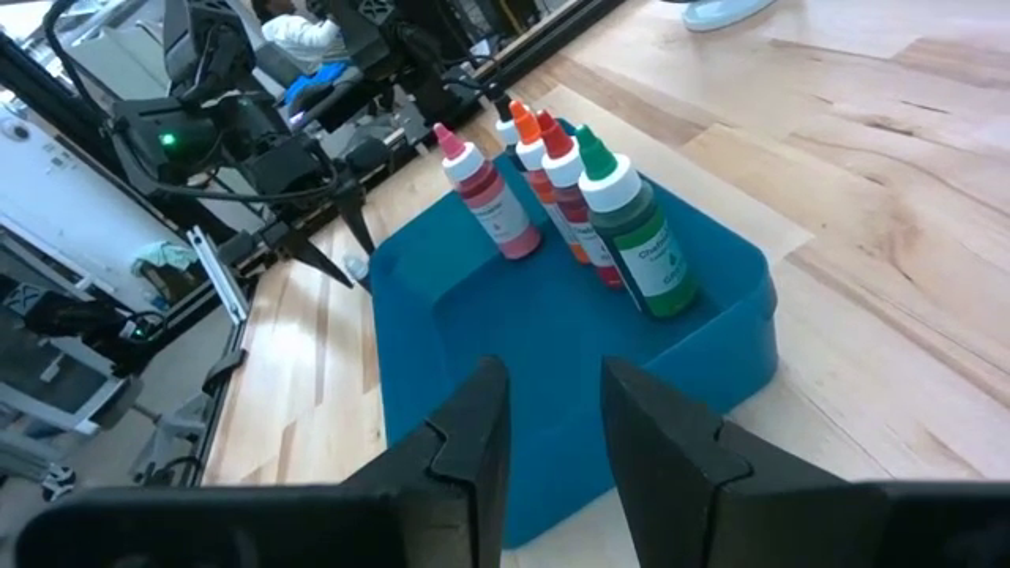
**How far into the scene is the green-capped bottle at pixel 628,221, counting from the camera?
a. 24.4 cm
b. 15.3 cm
c. 9.5 cm**
a.

**teleop here, will the green-capped bottle at pixel 628,221 fit between the pads at 6 cm open?
a. Yes
b. No**
a.

